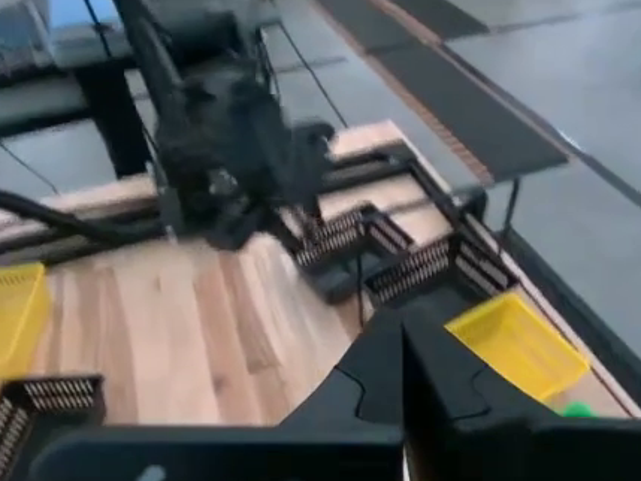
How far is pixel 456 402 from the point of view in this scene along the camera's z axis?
0.064 meters

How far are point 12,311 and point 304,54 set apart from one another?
9.813ft

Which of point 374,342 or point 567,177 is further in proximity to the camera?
point 567,177

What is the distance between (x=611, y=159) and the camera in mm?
2248

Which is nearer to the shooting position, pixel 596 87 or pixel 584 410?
pixel 584 410

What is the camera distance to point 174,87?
1.353 feet

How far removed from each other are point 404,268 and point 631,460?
59.9cm

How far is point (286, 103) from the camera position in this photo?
282.1cm

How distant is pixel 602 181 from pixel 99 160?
7.620ft

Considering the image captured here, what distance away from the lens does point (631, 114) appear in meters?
2.529

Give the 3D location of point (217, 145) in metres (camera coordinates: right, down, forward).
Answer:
(-0.083, -0.076, 0.395)

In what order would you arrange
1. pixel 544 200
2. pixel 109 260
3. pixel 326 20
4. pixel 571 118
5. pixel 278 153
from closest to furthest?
pixel 278 153
pixel 109 260
pixel 544 200
pixel 571 118
pixel 326 20

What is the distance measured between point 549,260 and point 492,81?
1.495m

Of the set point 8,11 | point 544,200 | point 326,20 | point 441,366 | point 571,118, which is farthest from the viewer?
point 326,20

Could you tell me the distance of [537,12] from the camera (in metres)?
3.616

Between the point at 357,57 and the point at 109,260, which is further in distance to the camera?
the point at 357,57

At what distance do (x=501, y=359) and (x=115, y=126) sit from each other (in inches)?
36.08

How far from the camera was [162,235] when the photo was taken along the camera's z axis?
0.785 m

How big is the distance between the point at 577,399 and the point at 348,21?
3.687 metres

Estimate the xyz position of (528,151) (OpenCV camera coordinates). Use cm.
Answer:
(102.4, -43.8, 233.1)

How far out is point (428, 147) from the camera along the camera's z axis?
2.415 meters

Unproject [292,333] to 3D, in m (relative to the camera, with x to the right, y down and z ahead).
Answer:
(-0.036, 0.122, 0.632)

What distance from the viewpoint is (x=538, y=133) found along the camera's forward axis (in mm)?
2445
